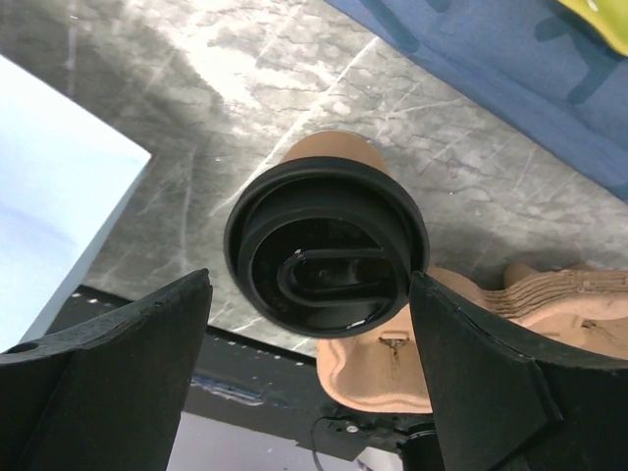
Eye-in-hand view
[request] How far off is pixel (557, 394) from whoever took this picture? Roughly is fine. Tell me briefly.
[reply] Pixel (557, 394) lies at roughly 5 cm from the camera.
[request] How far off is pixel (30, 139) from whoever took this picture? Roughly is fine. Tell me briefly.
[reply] Pixel (30, 139) lies at roughly 16 cm from the camera.
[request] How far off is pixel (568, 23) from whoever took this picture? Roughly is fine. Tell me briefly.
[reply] Pixel (568, 23) lies at roughly 19 cm from the camera.
